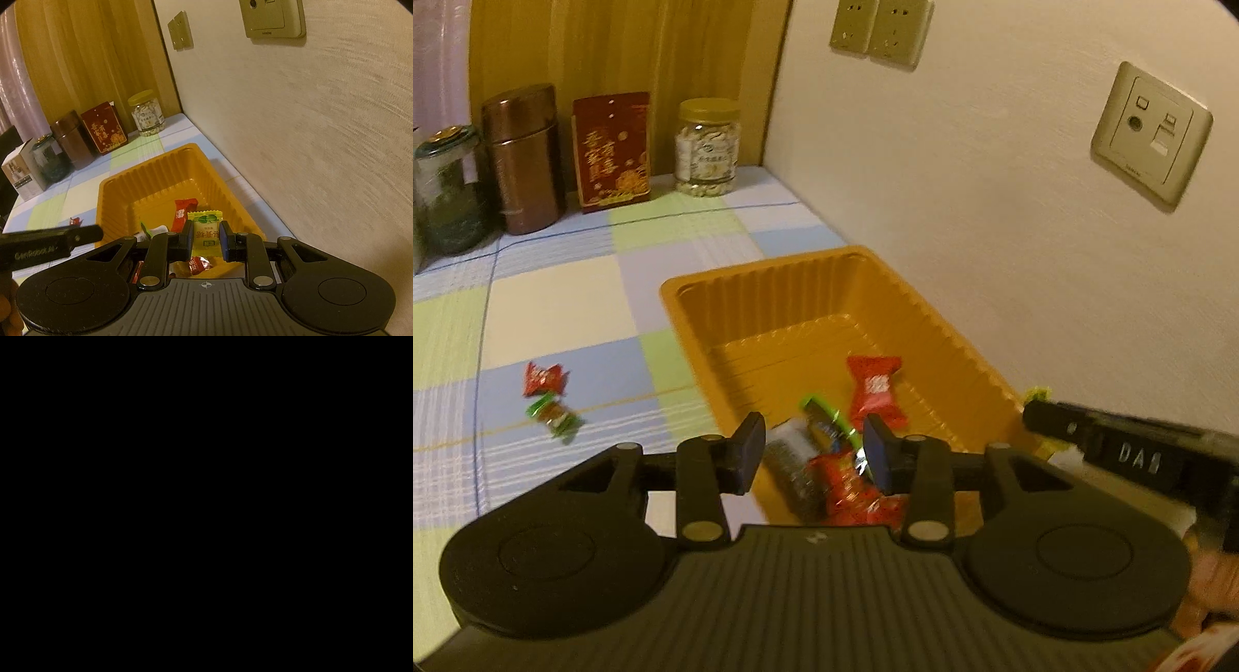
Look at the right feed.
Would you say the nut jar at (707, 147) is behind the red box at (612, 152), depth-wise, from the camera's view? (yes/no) Yes.
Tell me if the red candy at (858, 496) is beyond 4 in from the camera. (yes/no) Yes.
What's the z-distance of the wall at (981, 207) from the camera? Somewhere near 12.9 in.
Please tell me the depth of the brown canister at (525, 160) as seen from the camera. About 13.8 in from the camera.
